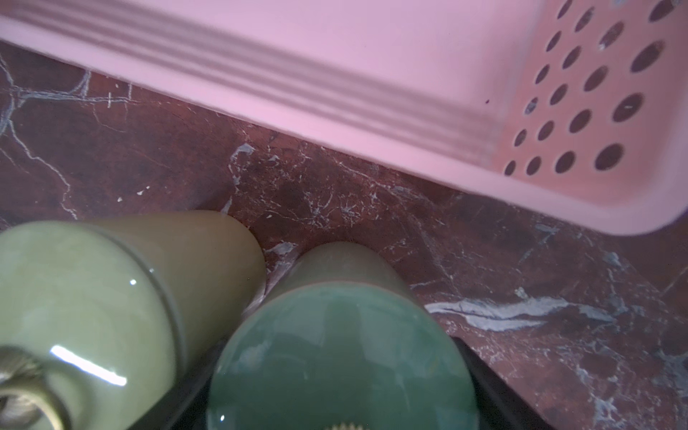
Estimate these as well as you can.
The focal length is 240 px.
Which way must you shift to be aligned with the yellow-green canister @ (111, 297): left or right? left
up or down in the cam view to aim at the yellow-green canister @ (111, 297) up
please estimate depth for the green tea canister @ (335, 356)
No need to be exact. roughly 0.06 m
